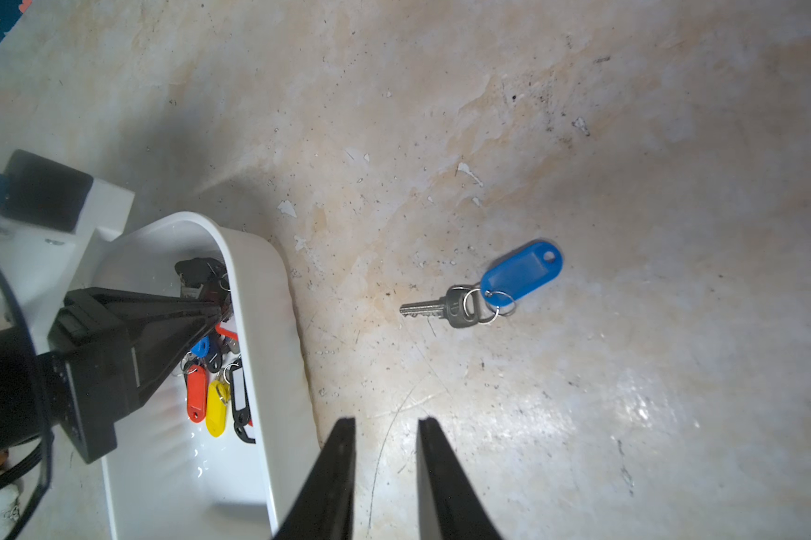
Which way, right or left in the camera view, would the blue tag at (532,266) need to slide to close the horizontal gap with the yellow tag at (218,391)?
left
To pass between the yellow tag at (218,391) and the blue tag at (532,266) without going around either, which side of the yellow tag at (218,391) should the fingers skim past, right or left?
right
